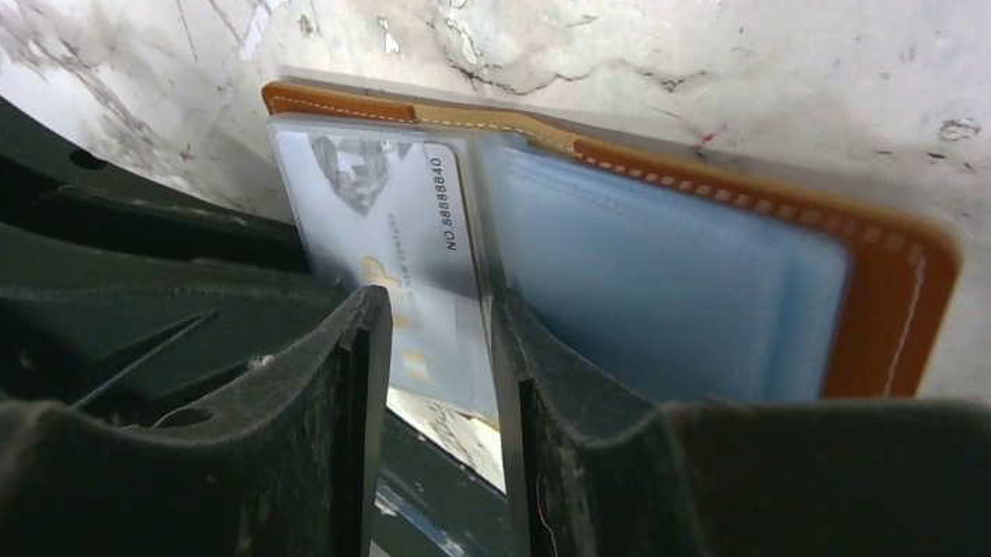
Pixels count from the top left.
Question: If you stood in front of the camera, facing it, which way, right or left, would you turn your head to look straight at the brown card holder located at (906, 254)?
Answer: left

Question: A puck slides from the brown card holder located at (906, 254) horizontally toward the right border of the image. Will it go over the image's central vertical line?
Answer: no

